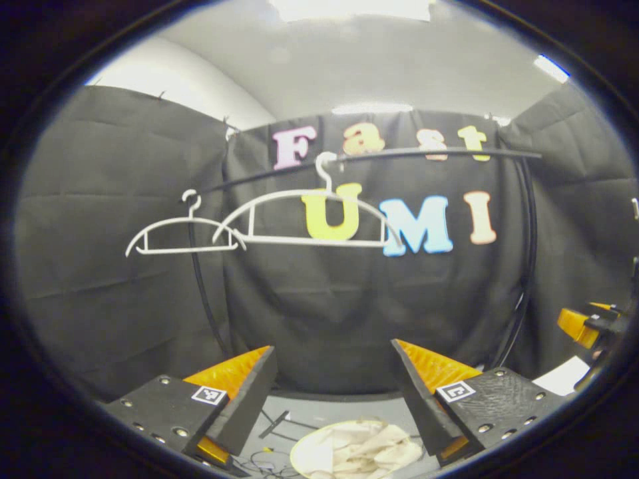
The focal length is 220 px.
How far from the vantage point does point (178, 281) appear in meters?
0.909

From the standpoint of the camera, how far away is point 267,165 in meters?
1.247

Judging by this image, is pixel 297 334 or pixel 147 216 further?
pixel 297 334

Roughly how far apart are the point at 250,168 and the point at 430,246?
1.175 m

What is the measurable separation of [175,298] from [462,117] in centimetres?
186.7

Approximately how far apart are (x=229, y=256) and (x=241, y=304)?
325mm

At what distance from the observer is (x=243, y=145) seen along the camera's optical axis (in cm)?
129.3

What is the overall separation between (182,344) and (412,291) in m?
1.221

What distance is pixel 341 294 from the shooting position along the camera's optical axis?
0.999 m

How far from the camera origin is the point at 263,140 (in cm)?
126.3

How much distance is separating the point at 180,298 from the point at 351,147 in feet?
4.325

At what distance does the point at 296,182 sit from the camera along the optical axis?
1.155 meters

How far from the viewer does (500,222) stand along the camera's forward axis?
2.357 ft

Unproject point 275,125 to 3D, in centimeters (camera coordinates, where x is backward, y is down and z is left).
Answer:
(-121.7, -86.9, 30.5)

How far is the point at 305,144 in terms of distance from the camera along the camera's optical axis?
117.4cm

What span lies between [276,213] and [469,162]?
1075 mm

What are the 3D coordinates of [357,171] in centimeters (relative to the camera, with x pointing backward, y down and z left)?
(-106.4, -40.8, -19.6)

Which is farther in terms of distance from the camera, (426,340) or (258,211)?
(258,211)

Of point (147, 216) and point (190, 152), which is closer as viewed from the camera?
point (147, 216)

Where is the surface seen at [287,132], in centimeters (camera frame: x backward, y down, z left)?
(-120.9, -79.2, 21.6)

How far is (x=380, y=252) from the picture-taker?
3.175ft
